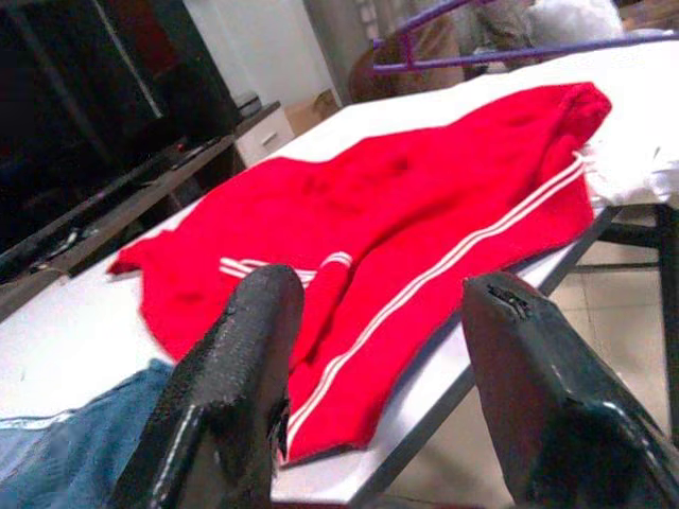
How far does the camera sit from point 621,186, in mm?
280 millimeters
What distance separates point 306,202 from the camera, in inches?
19.0 inches
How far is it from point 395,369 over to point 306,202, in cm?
30.6 centimeters
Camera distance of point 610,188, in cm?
28.2 centimeters
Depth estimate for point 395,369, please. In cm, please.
20.5 centimeters
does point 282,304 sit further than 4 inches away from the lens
no
